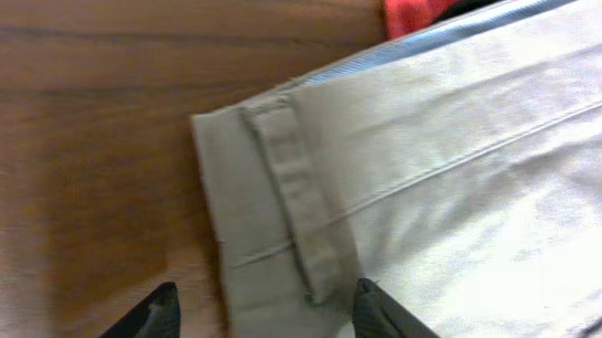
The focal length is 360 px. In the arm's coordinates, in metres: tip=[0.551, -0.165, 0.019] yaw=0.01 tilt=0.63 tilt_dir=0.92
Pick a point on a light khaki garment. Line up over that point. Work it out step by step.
Light khaki garment: pixel (418, 173)
Spot straight below the gripper: (257, 305)
Gap right in the picture ≈ 0.043 m
Gap up in the picture ≈ 0.037 m
Picture right, in the arm's axes = (cos(yaw), sin(yaw)) = (cos(0.01), sin(0.01)) = (1.000, 0.010)
Picture up, in the arm's axes = (-sin(yaw), cos(yaw)) = (-0.010, 1.000)
Move = gap right × picture right + gap up × picture up = 0.043 × (1.000, 0.010) + 0.037 × (-0.010, 1.000) = (0.043, 0.037) m
New position = tip + move = (0.551, -0.165) + (0.043, 0.037) = (0.594, -0.128) m
Length of the move = √(0.043² + 0.037²) = 0.057 m
Lined up before moving (within 0.02 m)? 0.057 ≥ 0.02, so no
